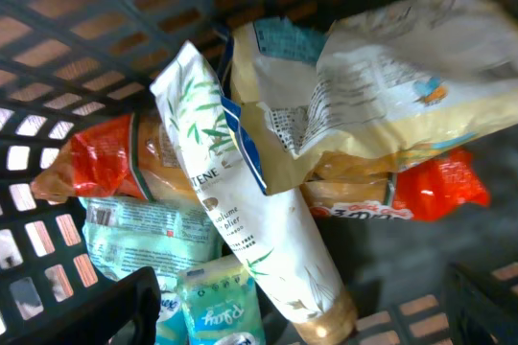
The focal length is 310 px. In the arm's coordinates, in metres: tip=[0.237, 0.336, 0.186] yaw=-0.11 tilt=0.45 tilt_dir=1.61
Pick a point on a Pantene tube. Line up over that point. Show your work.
Pantene tube: pixel (265, 224)
Spot straight below the gripper: (314, 221)
Gap right in the picture: about -0.031 m
Gap up in the picture: about 0.000 m
Picture right, in the arm's axes = (cos(yaw), sin(yaw)) = (cos(-0.11), sin(-0.11)) = (0.994, -0.110)
Picture up, in the arm's axes = (-sin(yaw), cos(yaw)) = (0.110, 0.994)
Move = gap right * picture right + gap up * picture up = -0.031 * (0.994, -0.110) + 0.000 * (0.110, 0.994) = (-0.031, 0.003) m
New position = tip + move = (0.237, 0.336) + (-0.031, 0.003) = (0.206, 0.339) m
Distance to move = sqrt((-0.031)^2 + 0.003^2) = 0.031 m
Lined up before moving (within 0.02 m)? 0.031 >= 0.02, so no
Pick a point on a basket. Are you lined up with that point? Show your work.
Basket: pixel (85, 49)
Spot straight below the gripper: (314, 221)
Gap right in the picture: about -0.131 m
Gap up in the picture: about 0.103 m
Picture right, in the arm's axes = (cos(yaw), sin(yaw)) = (cos(-0.11), sin(-0.11)) = (0.994, -0.110)
Picture up, in the arm's axes = (-sin(yaw), cos(yaw)) = (0.110, 0.994)
Move = gap right * picture right + gap up * picture up = -0.131 * (0.994, -0.110) + 0.103 * (0.110, 0.994) = (-0.119, 0.117) m
New position = tip + move = (0.237, 0.336) + (-0.119, 0.117) = (0.118, 0.453) m
Distance to move = sqrt((-0.119)^2 + 0.117^2) = 0.167 m
Lined up (within 0.02 m)? 0.167 >= 0.02, so no
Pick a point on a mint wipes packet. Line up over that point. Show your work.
Mint wipes packet: pixel (216, 287)
Spot straight below the gripper: (314, 221)
Gap right in the picture: about -0.068 m
Gap up in the picture: about -0.048 m
Picture right, in the arm's axes = (cos(yaw), sin(yaw)) = (cos(-0.11), sin(-0.11)) = (0.994, -0.110)
Picture up, in the arm's axes = (-sin(yaw), cos(yaw)) = (0.110, 0.994)
Move = gap right * picture right + gap up * picture up = -0.068 * (0.994, -0.110) + (-0.048) * (0.110, 0.994) = (-0.073, -0.040) m
New position = tip + move = (0.237, 0.336) + (-0.073, -0.040) = (0.164, 0.296) m
Distance to move = sqrt((-0.073)^2 + (-0.040)^2) = 0.083 m
Lined up before moving (within 0.02 m)? 0.083 >= 0.02, so no
